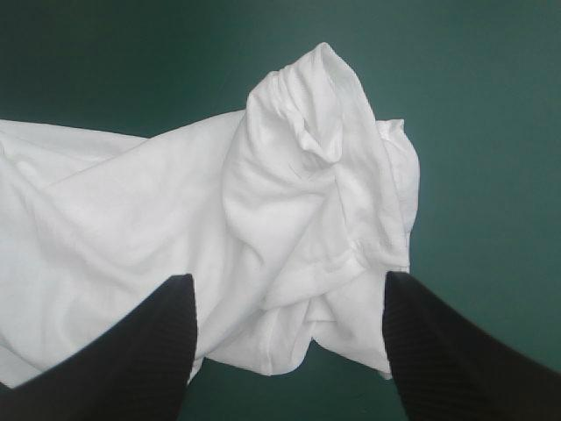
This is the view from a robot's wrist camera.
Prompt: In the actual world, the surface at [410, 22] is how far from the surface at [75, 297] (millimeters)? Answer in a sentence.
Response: The segment joining the surface at [410, 22] and the surface at [75, 297] has a length of 306 mm.

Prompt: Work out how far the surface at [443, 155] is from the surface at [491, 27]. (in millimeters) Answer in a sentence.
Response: The actual distance between the surface at [443, 155] and the surface at [491, 27] is close to 93 mm.

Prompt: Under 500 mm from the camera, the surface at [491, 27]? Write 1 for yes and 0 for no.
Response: 1

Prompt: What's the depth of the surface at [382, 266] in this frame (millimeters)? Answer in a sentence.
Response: The surface at [382, 266] lies at roughly 274 mm from the camera.

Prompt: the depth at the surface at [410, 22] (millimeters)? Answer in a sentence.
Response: From the viewpoint of this photo, the surface at [410, 22] is 305 mm away.

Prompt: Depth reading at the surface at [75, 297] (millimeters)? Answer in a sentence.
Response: The picture puts the surface at [75, 297] at a depth of 312 mm.

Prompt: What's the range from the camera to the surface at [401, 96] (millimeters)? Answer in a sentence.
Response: The estimated depth of the surface at [401, 96] from the camera is 303 mm.

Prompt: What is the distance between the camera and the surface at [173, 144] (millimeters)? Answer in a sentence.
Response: The camera is separated from the surface at [173, 144] by 311 mm.

